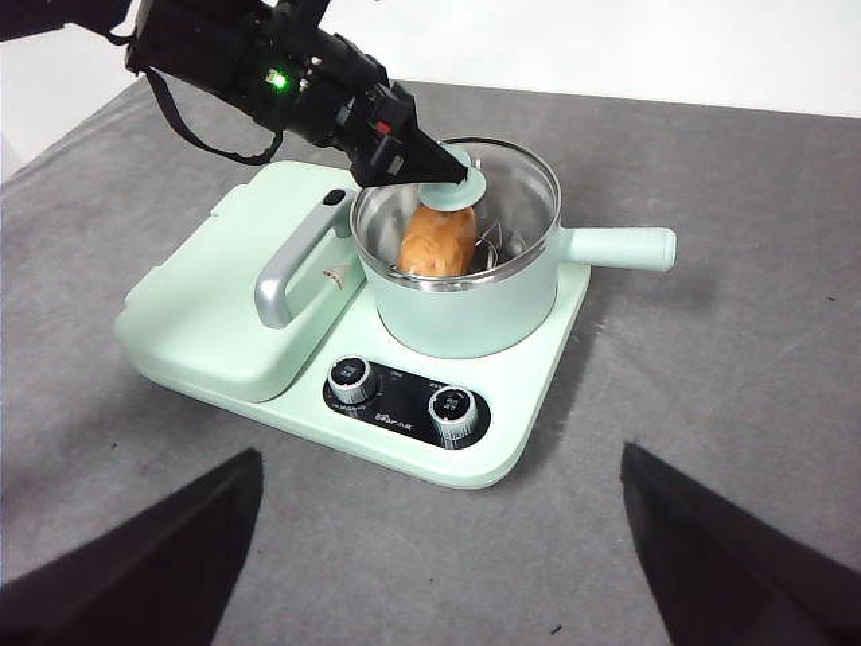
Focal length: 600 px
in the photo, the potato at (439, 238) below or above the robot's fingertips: Above.
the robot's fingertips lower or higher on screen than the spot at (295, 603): Higher.
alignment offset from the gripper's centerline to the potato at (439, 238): Left by 0.1 in and down by 1.3 in.
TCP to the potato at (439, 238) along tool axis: 12.9 in.
